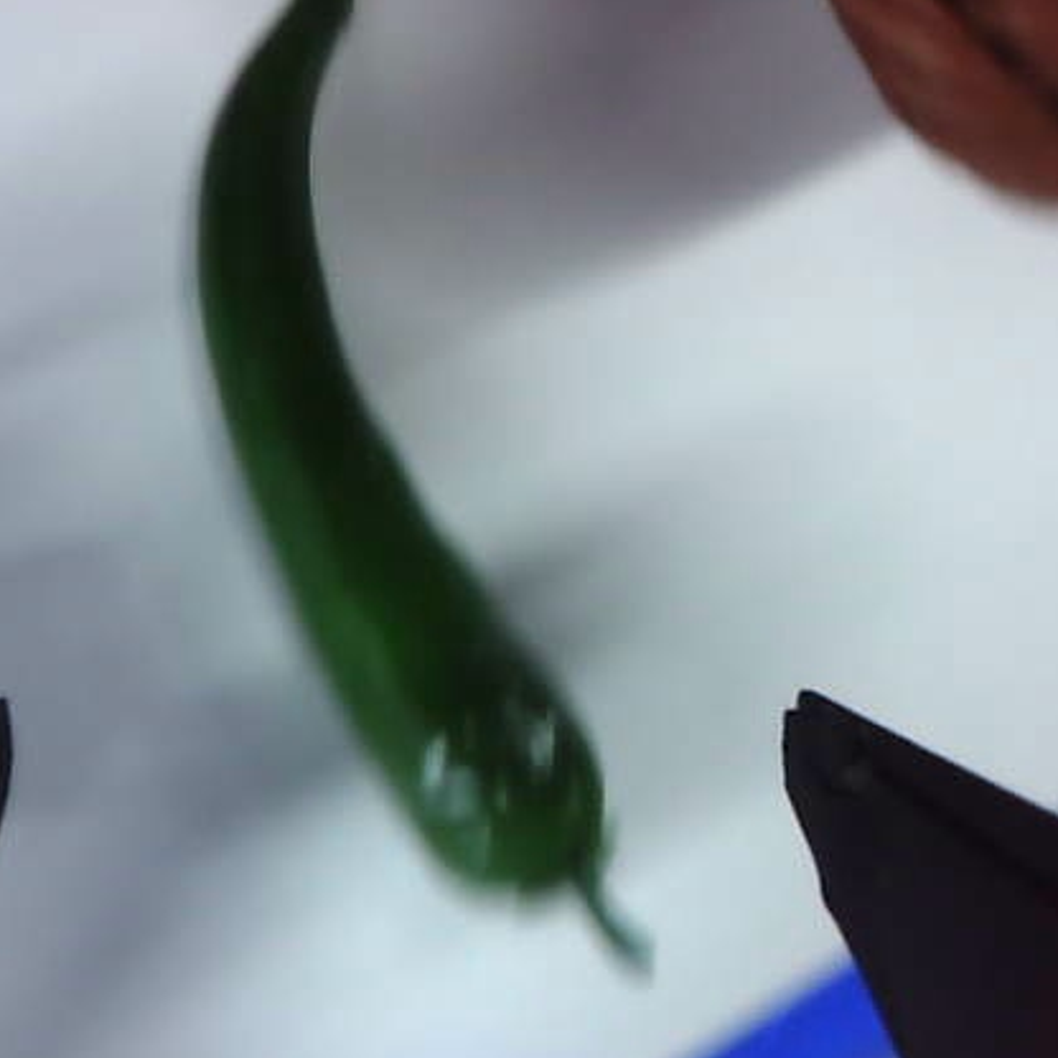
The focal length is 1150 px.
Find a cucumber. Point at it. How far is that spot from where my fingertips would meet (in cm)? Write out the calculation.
Where the fingertips would meet: pixel (402, 736), depth ≈ 13.3 cm
Cucumber: pixel (347, 489), depth ≈ 17.1 cm
Forward = object depth − fingertip depth = 17.1 − 13.3 = 3.8 cm
Right of the fingertips ≈ -0.8 cm
Down from the fingertips ≈ -2.9 cm
Total distance = √(forward² + right² + down²) = √(3.8² + (-0.8)² + (-2.9)²) = 4.8 cm
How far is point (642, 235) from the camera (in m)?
0.22
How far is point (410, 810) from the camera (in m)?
0.16
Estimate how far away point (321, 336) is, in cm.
18.3
